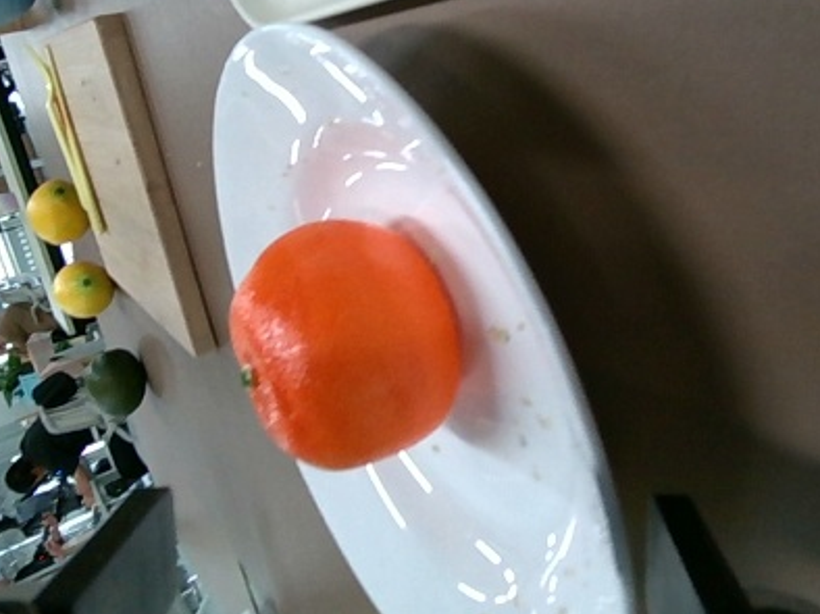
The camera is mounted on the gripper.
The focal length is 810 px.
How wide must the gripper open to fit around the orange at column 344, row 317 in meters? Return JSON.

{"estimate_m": 0.062}

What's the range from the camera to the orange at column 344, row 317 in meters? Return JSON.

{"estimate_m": 0.215}

